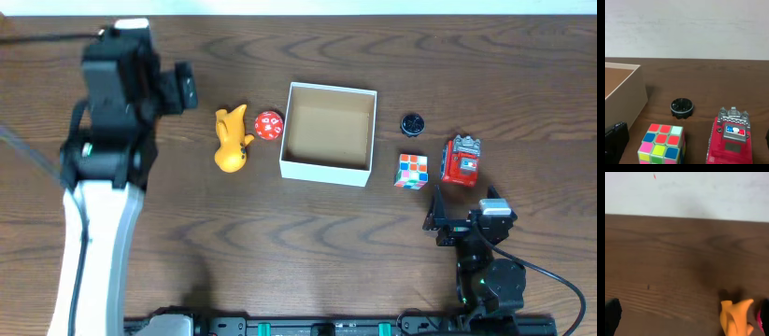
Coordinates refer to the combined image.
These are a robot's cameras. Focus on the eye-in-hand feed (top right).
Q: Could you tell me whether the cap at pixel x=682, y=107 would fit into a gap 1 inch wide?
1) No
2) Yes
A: 1
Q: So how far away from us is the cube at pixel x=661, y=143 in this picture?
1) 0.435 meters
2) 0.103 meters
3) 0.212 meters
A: 3
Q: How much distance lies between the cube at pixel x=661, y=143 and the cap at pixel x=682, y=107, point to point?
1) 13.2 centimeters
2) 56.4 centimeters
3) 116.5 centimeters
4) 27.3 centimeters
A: 1
